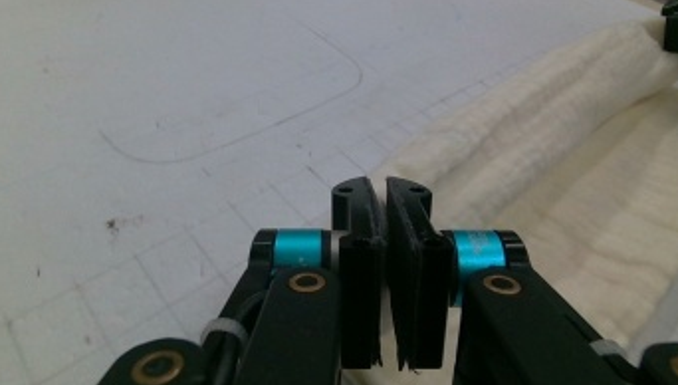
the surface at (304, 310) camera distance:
0.06 m
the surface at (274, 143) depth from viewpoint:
0.20 m
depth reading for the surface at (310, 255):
0.08 m
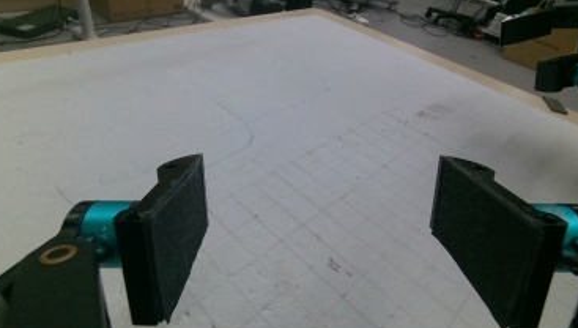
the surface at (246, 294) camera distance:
0.18 m
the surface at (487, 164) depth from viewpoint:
0.31 m
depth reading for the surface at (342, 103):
0.36 m
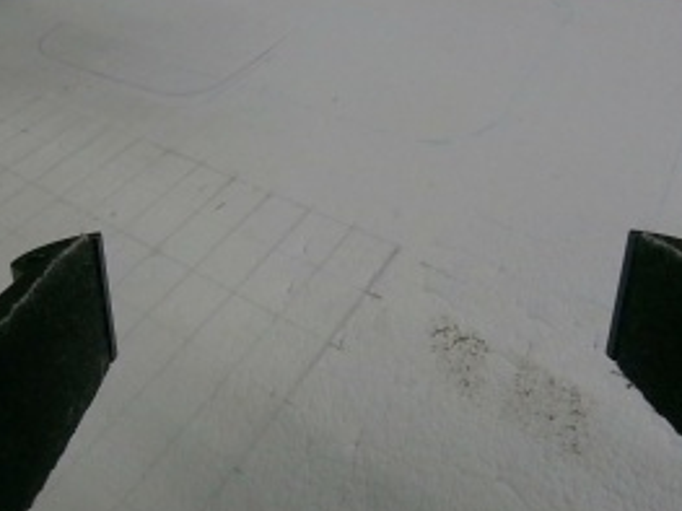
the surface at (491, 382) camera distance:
0.17 m
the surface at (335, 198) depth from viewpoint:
0.23 m
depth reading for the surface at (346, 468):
0.15 m
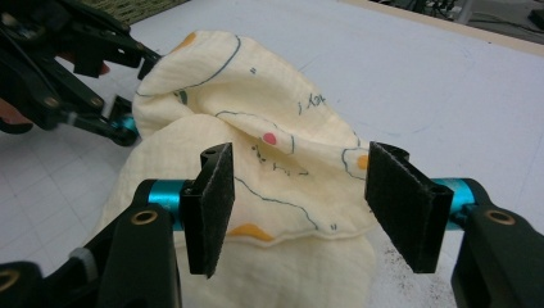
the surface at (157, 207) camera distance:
0.07 m
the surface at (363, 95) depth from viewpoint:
0.26 m
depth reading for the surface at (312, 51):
0.31 m
